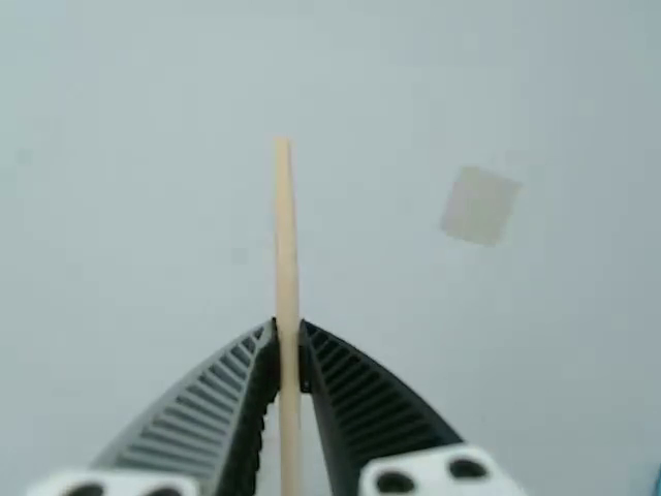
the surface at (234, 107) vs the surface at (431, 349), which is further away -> The surface at (431, 349).
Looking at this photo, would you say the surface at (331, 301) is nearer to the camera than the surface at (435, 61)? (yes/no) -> No.
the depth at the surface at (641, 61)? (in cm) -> About 36.6 cm.
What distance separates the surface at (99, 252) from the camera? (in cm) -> About 33.4 cm.
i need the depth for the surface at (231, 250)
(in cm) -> About 35.3 cm.
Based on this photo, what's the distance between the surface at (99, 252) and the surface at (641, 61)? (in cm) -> About 43.5 cm.
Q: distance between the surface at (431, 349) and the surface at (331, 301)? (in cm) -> About 11.1 cm.
